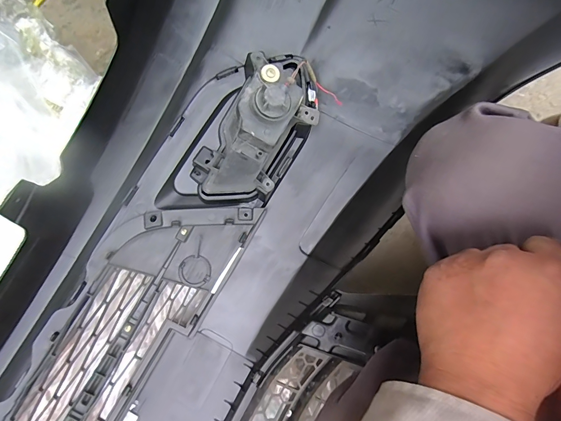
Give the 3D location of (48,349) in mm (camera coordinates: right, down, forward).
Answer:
(-327, 196, 463)

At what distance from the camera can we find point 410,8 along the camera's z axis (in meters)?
0.426

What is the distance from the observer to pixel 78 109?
1.613 feet

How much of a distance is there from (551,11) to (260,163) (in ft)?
1.243

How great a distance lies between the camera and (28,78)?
467 mm

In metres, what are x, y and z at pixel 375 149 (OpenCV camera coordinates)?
(0.146, -0.095, 0.507)

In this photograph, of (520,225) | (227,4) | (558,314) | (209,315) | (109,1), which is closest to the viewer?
(558,314)

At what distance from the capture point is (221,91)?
48.6cm

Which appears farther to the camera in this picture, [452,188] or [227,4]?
[227,4]

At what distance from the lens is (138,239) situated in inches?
19.41

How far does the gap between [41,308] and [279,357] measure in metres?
0.376

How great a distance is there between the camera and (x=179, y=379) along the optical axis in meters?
0.516

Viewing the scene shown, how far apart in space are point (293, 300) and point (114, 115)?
1.306 feet

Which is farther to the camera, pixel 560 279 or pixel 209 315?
pixel 209 315

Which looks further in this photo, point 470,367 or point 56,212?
point 56,212

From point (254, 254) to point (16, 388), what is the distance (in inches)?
14.87

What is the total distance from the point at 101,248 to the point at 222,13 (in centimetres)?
39.0

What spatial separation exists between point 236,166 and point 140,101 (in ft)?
0.671

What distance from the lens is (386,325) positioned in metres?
0.445

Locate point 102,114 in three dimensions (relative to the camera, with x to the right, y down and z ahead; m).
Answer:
(-0.268, -0.145, 0.494)

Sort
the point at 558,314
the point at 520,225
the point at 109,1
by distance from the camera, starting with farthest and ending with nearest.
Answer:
1. the point at 109,1
2. the point at 520,225
3. the point at 558,314

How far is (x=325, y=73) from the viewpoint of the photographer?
1.617 ft

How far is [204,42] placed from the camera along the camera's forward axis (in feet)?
1.615
